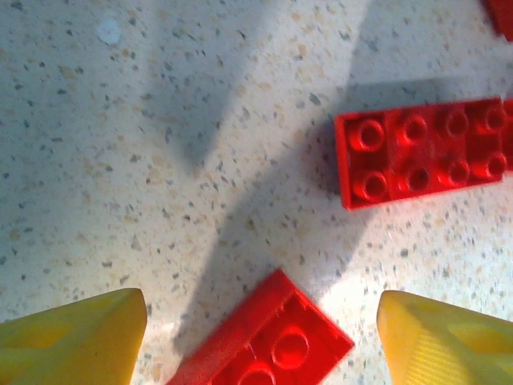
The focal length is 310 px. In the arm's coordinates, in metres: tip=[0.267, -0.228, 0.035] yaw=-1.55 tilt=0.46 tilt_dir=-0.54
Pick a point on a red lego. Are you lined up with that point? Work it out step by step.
Red lego: pixel (276, 343)
Spot straight below the gripper: (244, 277)
Gap right in the image ~ 0.008 m
Gap up in the image ~ -0.018 m
Image right, in the arm's axes = (cos(yaw), sin(yaw)) = (cos(-1.55), sin(-1.55)) = (0.021, -1.000)
Image up, in the arm's axes = (-sin(yaw), cos(yaw)) = (1.000, 0.021)
Move = gap right * image right + gap up * image up = 0.008 * (0.021, -1.000) + (-0.018) * (1.000, 0.021) = (-0.018, -0.008) m
New position = tip + move = (0.267, -0.228) + (-0.018, -0.008) = (0.249, -0.236) m
Distance to move = sqrt((-0.018)**2 + (-0.008)**2) = 0.01970 m
Lined up (within 0.02 m)? 0.01970 < 0.02, so yes
